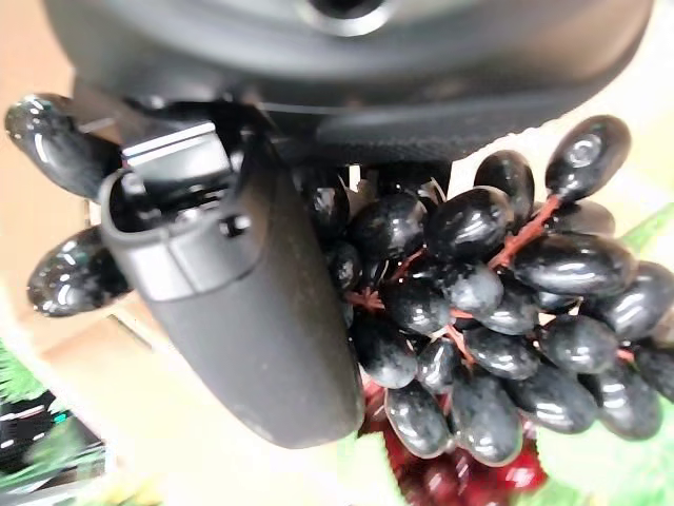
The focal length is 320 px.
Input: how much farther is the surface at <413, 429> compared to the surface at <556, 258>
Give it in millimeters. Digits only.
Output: 21
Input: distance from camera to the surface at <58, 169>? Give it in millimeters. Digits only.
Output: 85
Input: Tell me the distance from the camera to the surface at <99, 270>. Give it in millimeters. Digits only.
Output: 85
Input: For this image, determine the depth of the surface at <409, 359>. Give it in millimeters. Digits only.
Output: 93
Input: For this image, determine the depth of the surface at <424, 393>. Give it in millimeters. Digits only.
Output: 104
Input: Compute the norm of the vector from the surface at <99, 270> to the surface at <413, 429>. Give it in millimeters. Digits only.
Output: 104
